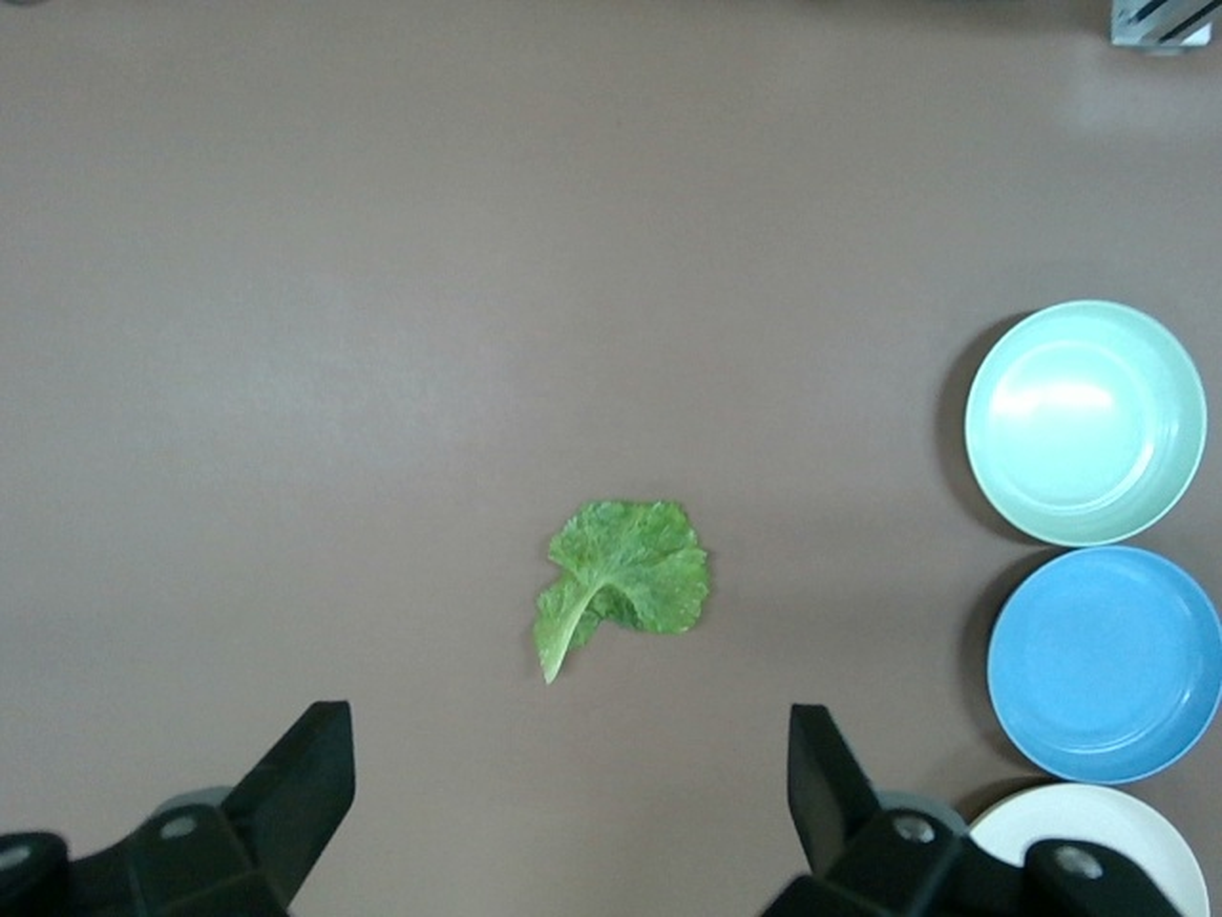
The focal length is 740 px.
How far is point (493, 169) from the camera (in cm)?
60.4
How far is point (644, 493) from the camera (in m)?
0.617
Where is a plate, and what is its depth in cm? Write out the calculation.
Position in the image: (1083, 425)
Edges: (999, 510), (1173, 336)
Size in the image = sqrt((1173 - 999)^2 + (510 - 336)^2) = 246 px
Real size ≈ 19.7 cm
Distance from the camera = focal length * real size / size in the image = 740 * 19.7 / 246 = 59.3 cm
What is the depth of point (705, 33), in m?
0.604
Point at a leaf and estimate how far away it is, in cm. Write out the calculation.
Position in the image: (634, 562)
Edges: (537, 605), (697, 543)
Size in the image = sqrt((697 - 537)^2 + (605 - 543)^2) = 172 px
Real size ≈ 14.2 cm
Distance from the camera = focal length * real size / size in the image = 740 * 14.2 / 172 = 61.1 cm
